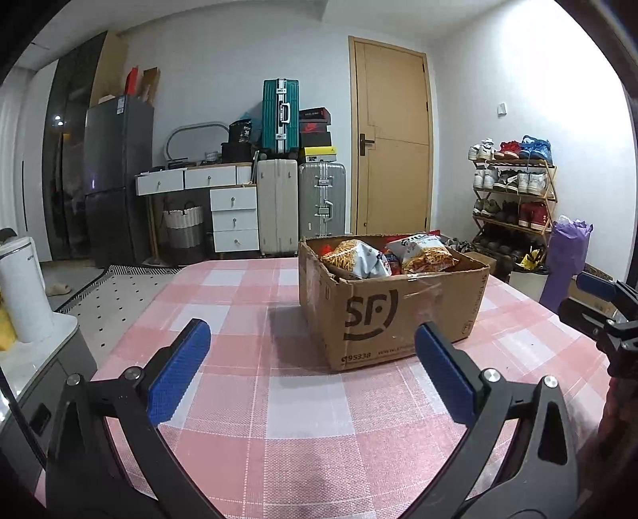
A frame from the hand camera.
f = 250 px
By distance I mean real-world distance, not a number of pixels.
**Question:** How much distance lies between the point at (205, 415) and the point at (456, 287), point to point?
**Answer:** About 28.4 centimetres

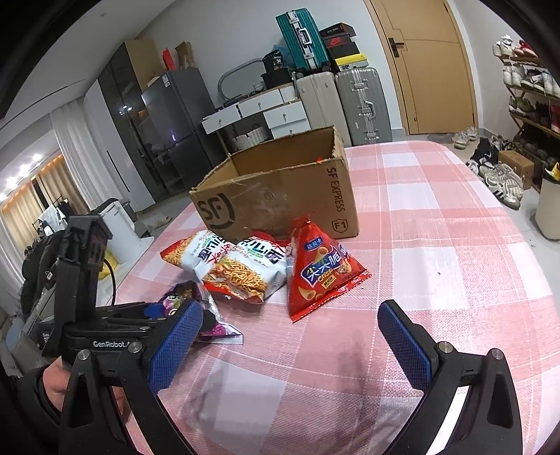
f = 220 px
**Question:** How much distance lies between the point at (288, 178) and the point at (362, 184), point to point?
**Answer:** About 18.5 centimetres

